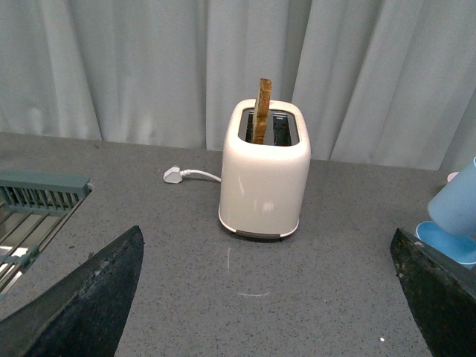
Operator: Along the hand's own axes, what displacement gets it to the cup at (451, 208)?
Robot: right: 27.5 centimeters / down: 15.5 centimeters / forward: 24.2 centimeters
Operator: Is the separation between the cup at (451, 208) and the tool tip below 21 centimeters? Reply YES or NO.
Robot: NO
